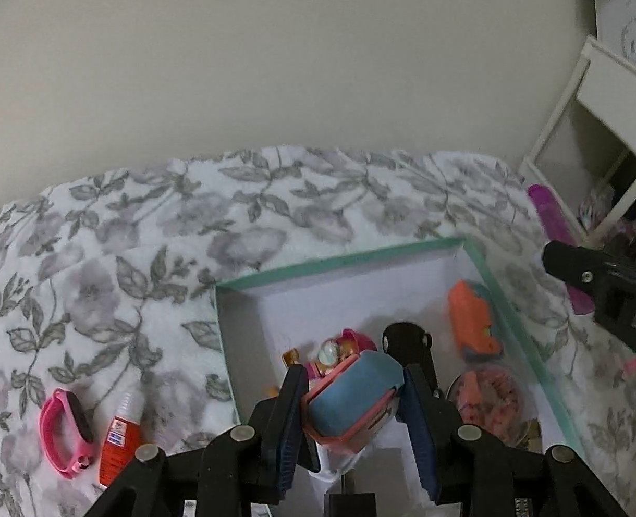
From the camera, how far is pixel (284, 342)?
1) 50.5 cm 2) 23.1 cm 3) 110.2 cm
2)
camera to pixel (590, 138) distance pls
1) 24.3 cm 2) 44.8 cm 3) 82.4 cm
2)
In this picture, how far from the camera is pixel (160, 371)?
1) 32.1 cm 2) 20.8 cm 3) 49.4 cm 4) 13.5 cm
2)
